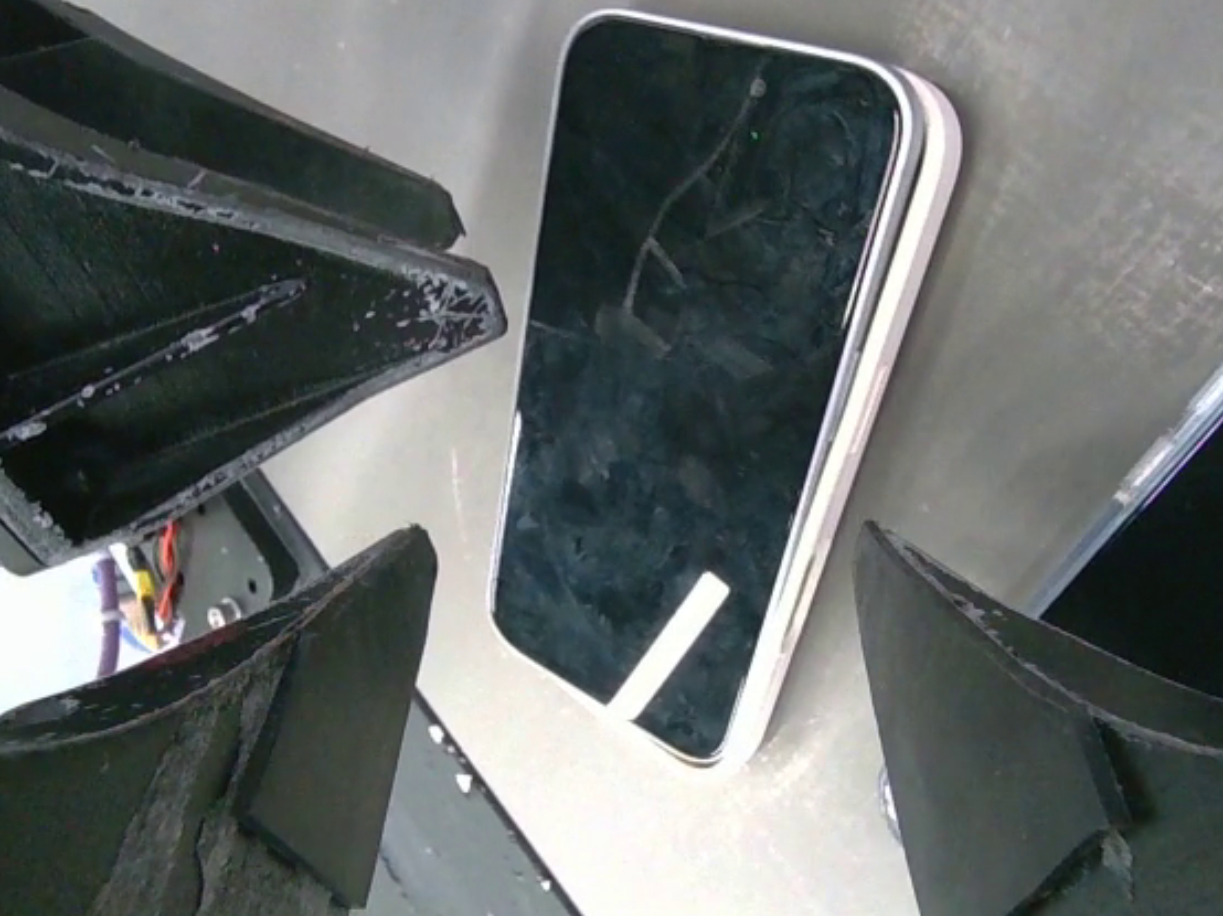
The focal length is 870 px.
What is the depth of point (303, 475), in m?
0.292
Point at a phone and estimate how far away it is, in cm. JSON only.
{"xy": [738, 237], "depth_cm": 15.3}
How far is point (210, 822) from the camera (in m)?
0.076
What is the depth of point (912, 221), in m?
0.142
